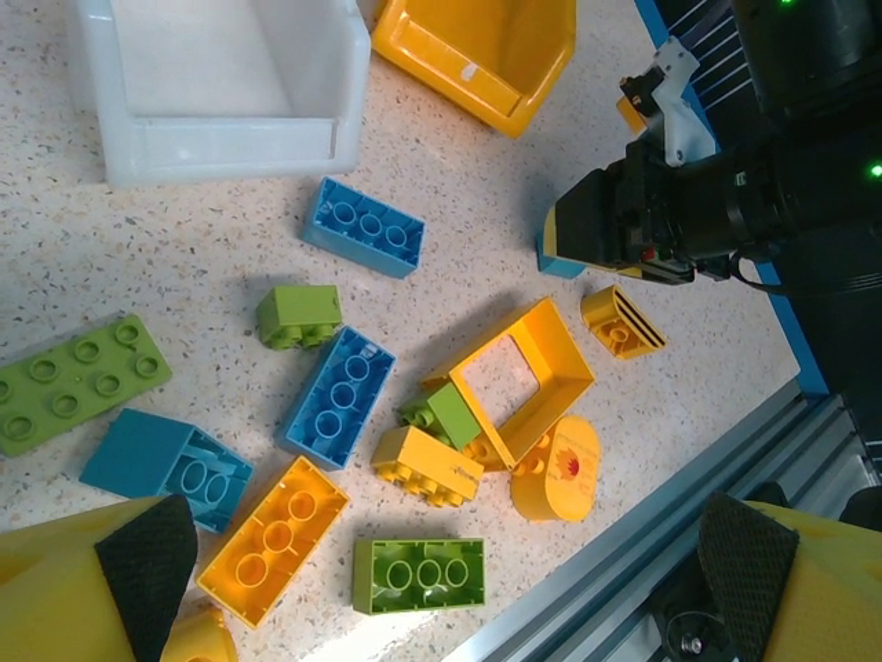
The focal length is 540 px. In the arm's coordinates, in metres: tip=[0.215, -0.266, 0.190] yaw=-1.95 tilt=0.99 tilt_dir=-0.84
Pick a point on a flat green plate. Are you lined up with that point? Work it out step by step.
Flat green plate: at (76, 379)
Where the gripper would land if it went straight down: (229, 532)
Error right in the image ≈ -0.067 m
Error up in the image ≈ 0.056 m
Image right, in the arm's axes = (cos(yaw), sin(yaw)) = (cos(-1.95), sin(-1.95)) = (-0.370, -0.929)
Image up, in the arm's axes = (-sin(yaw), cos(yaw)) = (0.929, -0.370)
Move = error right × image right + error up × image up = -0.067 × (-0.370, -0.929) + 0.056 × (0.929, -0.370) = (0.077, 0.042) m
Target = tip + move = (0.215, -0.266) + (0.077, 0.042) = (0.292, -0.224) m
Distance to move = √(0.077² + 0.042²) = 0.088 m
Lined up (within 0.02 m)? 0.088 ≥ 0.02, so no
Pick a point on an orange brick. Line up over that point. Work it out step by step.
Orange brick: at (273, 541)
Where the gripper would land if it went straight down: (229, 532)
Error right in the image ≈ 0.018 m
Error up in the image ≈ -0.004 m
Image right, in the arm's axes = (cos(yaw), sin(yaw)) = (cos(-1.95), sin(-1.95)) = (-0.370, -0.929)
Image up, in the arm's axes = (-sin(yaw), cos(yaw)) = (0.929, -0.370)
Move = error right × image right + error up × image up = 0.018 × (-0.370, -0.929) + (-0.004) × (0.929, -0.370) = (-0.010, -0.015) m
Target = tip + move = (0.215, -0.266) + (-0.010, -0.015) = (0.205, -0.281) m
Distance to move = √((-0.010)² + (-0.015)²) = 0.018 m
Already lined up (within 0.02 m)? 0.018 < 0.02, so yes
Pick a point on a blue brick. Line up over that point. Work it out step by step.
Blue brick: at (336, 397)
Where the gripper would land if it went straight down: (229, 532)
Error right in the image ≈ 0.043 m
Error up in the image ≈ 0.063 m
Image right, in the arm's axes = (cos(yaw), sin(yaw)) = (cos(-1.95), sin(-1.95)) = (-0.370, -0.929)
Image up, in the arm's axes = (-sin(yaw), cos(yaw)) = (0.929, -0.370)
Move = error right × image right + error up × image up = 0.043 × (-0.370, -0.929) + 0.063 × (0.929, -0.370) = (0.043, -0.063) m
Target = tip + move = (0.215, -0.266) + (0.043, -0.063) = (0.258, -0.329) m
Distance to move = √(0.043² + (-0.063)²) = 0.076 m
Already lined up (within 0.02 m)? 0.076 ≥ 0.02, so no
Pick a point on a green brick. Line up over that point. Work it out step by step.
Green brick: at (418, 574)
Where the gripper would land if it went straight down: (229, 532)
Error right in the image ≈ 0.088 m
Error up in the image ≈ -0.018 m
Image right, in the arm's axes = (cos(yaw), sin(yaw)) = (cos(-1.95), sin(-1.95)) = (-0.370, -0.929)
Image up, in the arm's axes = (-sin(yaw), cos(yaw)) = (0.929, -0.370)
Move = error right × image right + error up × image up = 0.088 × (-0.370, -0.929) + (-0.018) × (0.929, -0.370) = (-0.049, -0.075) m
Target = tip + move = (0.215, -0.266) + (-0.049, -0.075) = (0.166, -0.341) m
Distance to move = √((-0.049)² + (-0.075)²) = 0.090 m
Already lined up (within 0.02 m)? 0.090 ≥ 0.02, so no
